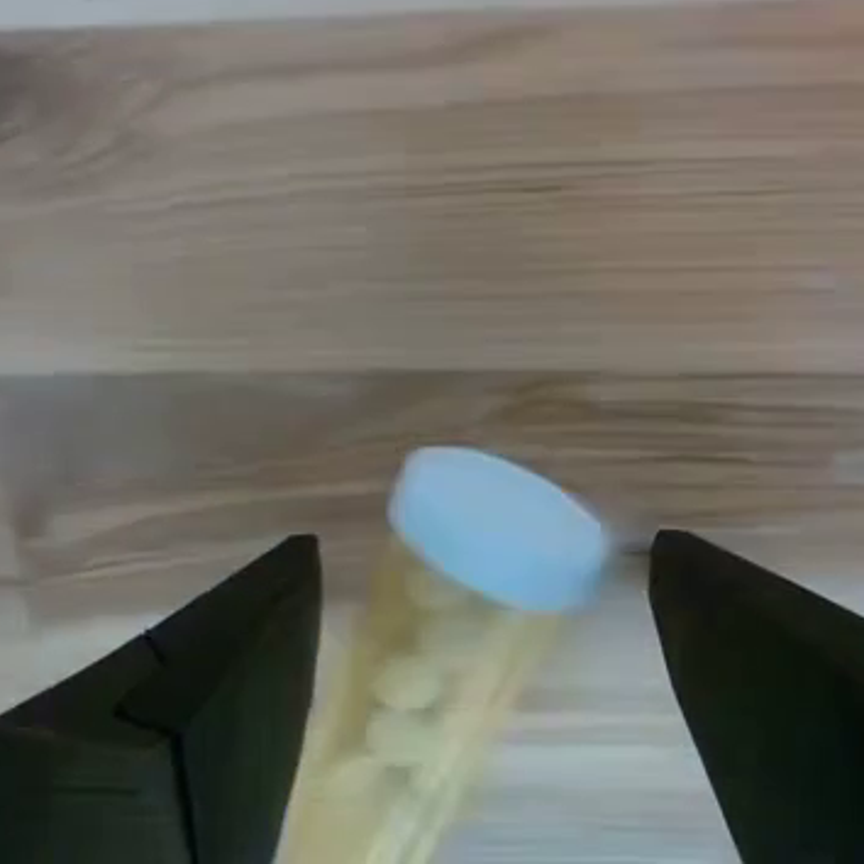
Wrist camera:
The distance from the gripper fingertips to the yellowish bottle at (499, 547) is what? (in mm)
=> 4
